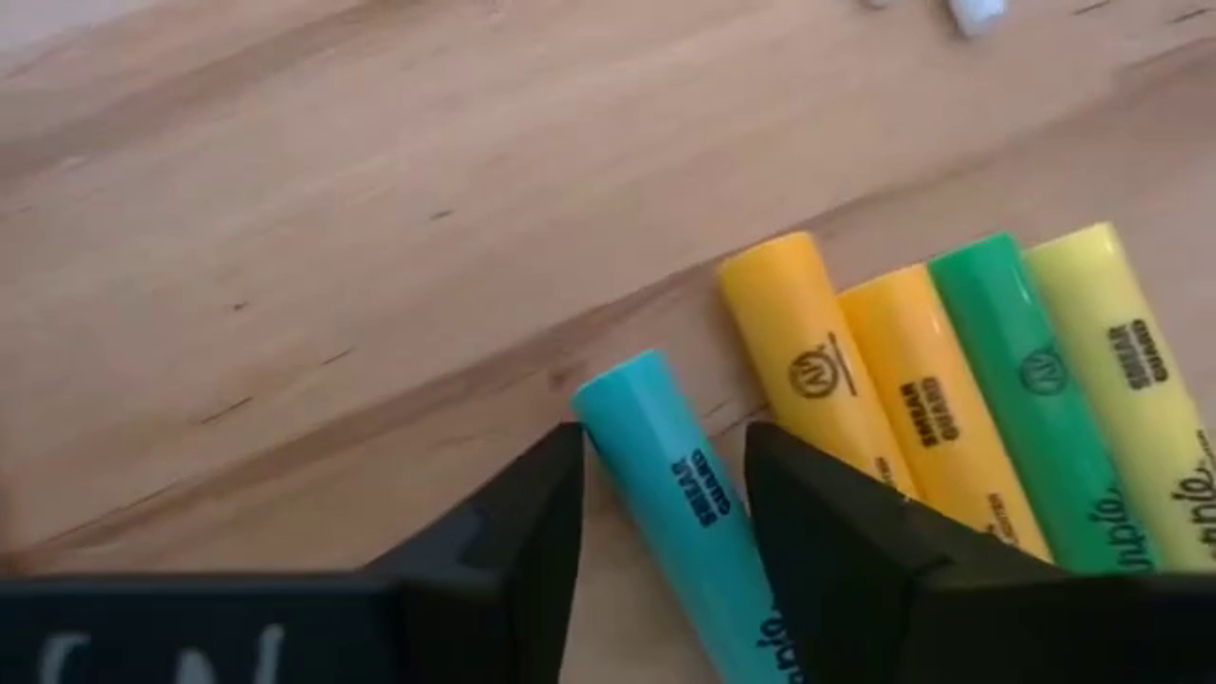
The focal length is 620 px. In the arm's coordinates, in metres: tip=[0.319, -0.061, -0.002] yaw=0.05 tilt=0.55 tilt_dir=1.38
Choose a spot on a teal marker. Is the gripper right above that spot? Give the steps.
Teal marker: pixel (652, 445)
Spot straight below the gripper: (670, 455)
Error right in the image ≈ -0.003 m
Error up in the image ≈ 0.002 m
Image right, in the arm's axes = (cos(yaw), sin(yaw)) = (cos(0.05), sin(0.05)) = (0.999, 0.050)
Image up, in the arm's axes = (-sin(yaw), cos(yaw)) = (-0.050, 0.999)
Move = error right × image right + error up × image up = -0.003 × (0.999, 0.050) + 0.002 × (-0.050, 0.999) = (-0.003, 0.002) m
New position = tip + move = (0.319, -0.061) + (-0.003, 0.002) = (0.316, -0.059) m
Length of the move = √((-0.003)² + 0.002²) = 0.004 m
Lined up (within 0.02 m)? 0.004 < 0.02, so yes
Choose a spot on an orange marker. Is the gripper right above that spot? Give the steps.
Orange marker: pixel (926, 388)
Spot straight below the gripper: (670, 455)
Error right in the image ≈ 0.045 m
Error up in the image ≈ 0.012 m
Image right, in the arm's axes = (cos(yaw), sin(yaw)) = (cos(0.05), sin(0.05)) = (0.999, 0.050)
Image up, in the arm's axes = (-sin(yaw), cos(yaw)) = (-0.050, 0.999)
Move = error right × image right + error up × image up = 0.045 × (0.999, 0.050) + 0.012 × (-0.050, 0.999) = (0.044, 0.014) m
New position = tip + move = (0.319, -0.061) + (0.044, 0.014) = (0.363, -0.047) m
Length of the move = √(0.044² + 0.014²) = 0.046 m
Lined up (within 0.02 m)? 0.046 ≥ 0.02, so no
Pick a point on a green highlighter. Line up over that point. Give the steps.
Green highlighter: pixel (1057, 449)
Spot straight below the gripper: (670, 455)
Error right in the image ≈ 0.069 m
Error up in the image ≈ 0.001 m
Image right, in the arm's axes = (cos(yaw), sin(yaw)) = (cos(0.05), sin(0.05)) = (0.999, 0.050)
Image up, in the arm's axes = (-sin(yaw), cos(yaw)) = (-0.050, 0.999)
Move = error right × image right + error up × image up = 0.069 × (0.999, 0.050) + 0.001 × (-0.050, 0.999) = (0.069, 0.004) m
New position = tip + move = (0.319, -0.061) + (0.069, 0.004) = (0.388, -0.057) m
Length of the move = √(0.069² + 0.004²) = 0.069 m
Lined up to begin with (within 0.02 m)? 0.069 ≥ 0.02, so no
